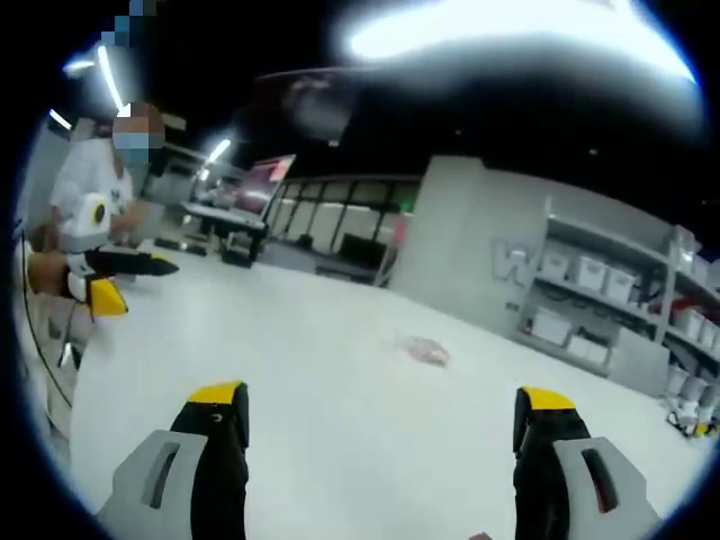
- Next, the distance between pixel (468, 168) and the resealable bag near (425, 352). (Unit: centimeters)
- 426 cm
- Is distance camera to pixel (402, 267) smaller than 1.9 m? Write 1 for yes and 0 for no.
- 0
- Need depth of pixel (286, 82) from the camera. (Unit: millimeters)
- 672 mm
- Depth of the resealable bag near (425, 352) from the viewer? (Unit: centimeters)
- 39 cm
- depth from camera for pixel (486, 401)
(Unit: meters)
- 0.28 m
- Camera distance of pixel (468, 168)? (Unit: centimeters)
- 371 cm
